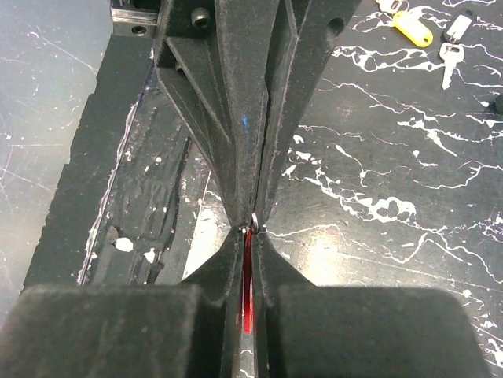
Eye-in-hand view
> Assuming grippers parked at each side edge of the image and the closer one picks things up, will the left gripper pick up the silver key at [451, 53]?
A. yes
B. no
B
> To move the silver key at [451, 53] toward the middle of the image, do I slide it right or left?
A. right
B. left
B
